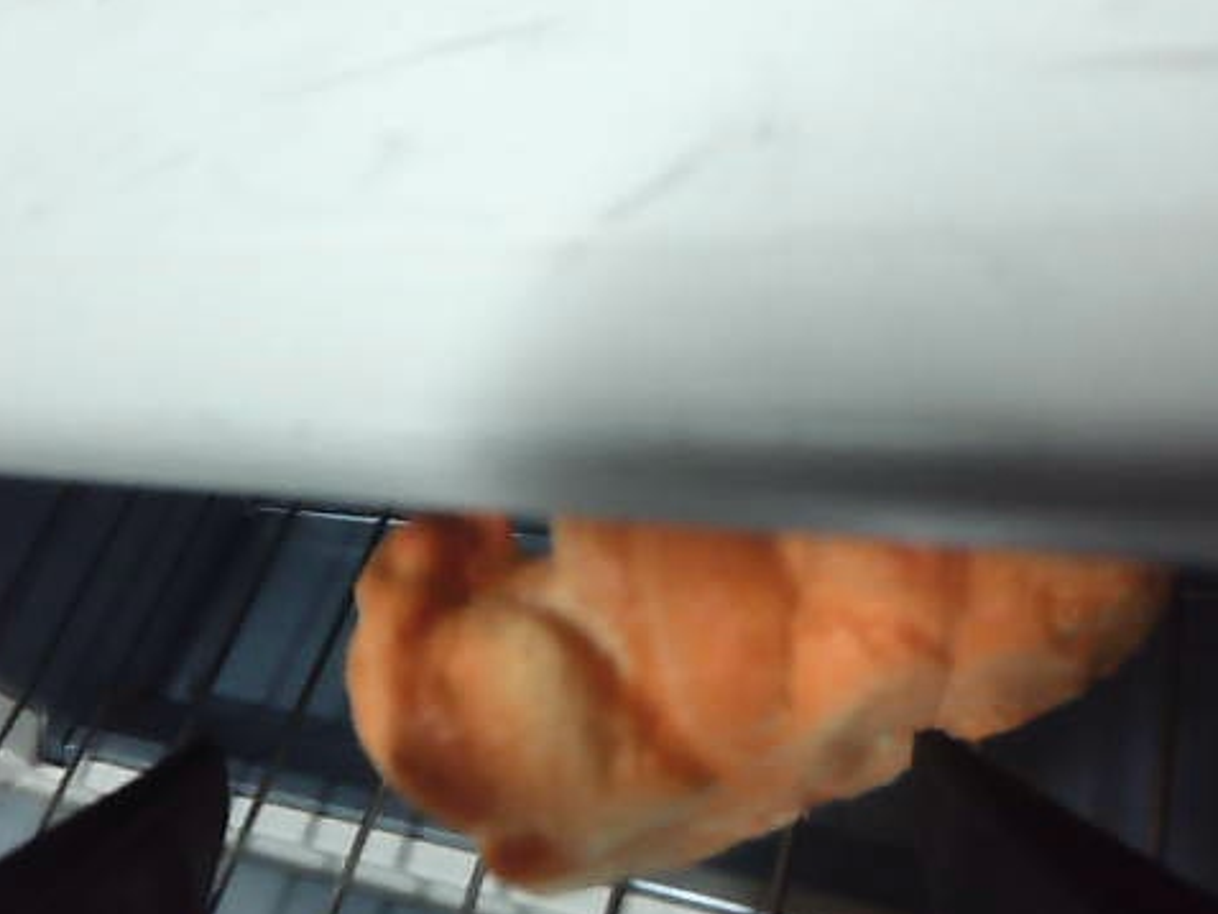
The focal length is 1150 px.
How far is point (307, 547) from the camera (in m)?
0.29
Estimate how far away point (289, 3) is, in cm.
8.5
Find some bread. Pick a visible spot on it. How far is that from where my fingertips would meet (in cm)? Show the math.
Where the fingertips would meet: pixel (576, 773), depth ≈ 12.3 cm
Bread: pixel (726, 677), depth ≈ 13.6 cm
Ahead = object depth - fingertip depth = 13.6 - 12.3 = 1.3 cm
Right of the fingertips ≈ 1.8 cm
Down from the fingertips ≈ -0.8 cm
Straight-line distance = sqrt(ahead^2 + right^2 + down^2) = sqrt(1.3^2 + 1.8^2 + (-0.8)^2) = 2.4 cm
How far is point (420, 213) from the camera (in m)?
0.07
